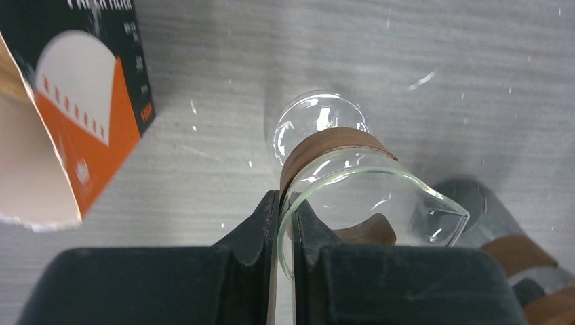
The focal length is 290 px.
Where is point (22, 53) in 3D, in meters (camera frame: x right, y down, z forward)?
(-0.085, -0.036, 0.093)

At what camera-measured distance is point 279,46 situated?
0.216m

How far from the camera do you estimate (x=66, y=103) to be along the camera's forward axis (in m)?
0.115

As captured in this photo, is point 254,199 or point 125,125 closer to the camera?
point 125,125

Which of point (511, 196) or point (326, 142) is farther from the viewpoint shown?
point (511, 196)

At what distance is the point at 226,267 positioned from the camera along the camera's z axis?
0.117 feet

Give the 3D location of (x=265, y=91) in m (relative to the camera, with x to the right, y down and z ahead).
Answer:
(-0.017, -0.058, 0.230)

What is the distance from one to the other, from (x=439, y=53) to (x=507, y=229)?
0.177 metres

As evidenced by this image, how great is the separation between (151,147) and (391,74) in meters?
0.205

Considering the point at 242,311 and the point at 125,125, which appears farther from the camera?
the point at 125,125

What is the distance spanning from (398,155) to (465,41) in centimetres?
10.5

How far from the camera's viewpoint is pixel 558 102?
262mm

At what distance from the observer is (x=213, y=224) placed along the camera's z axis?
285mm

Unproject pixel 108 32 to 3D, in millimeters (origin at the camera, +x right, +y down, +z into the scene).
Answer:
(-95, -70, 154)

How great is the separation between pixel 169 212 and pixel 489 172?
12.40 inches

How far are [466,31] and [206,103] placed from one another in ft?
0.688

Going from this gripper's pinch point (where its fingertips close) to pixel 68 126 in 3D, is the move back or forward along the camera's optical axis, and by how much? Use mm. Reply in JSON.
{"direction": "back", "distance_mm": 34}

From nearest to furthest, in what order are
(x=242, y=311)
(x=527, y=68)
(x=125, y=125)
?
(x=242, y=311), (x=125, y=125), (x=527, y=68)

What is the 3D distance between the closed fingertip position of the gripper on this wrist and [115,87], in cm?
11.1

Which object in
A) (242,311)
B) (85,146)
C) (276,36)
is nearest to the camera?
(242,311)

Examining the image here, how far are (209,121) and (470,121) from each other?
22.9 centimetres

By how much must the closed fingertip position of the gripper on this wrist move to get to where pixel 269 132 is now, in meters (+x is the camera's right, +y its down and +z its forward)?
(-0.013, -0.045, 0.098)

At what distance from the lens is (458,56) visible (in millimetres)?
233

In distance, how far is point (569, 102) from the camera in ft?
0.862

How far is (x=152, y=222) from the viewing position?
10.91 inches

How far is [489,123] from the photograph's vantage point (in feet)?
0.868

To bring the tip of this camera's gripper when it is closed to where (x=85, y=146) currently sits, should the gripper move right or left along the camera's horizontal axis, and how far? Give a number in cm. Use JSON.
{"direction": "left", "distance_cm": 8.6}
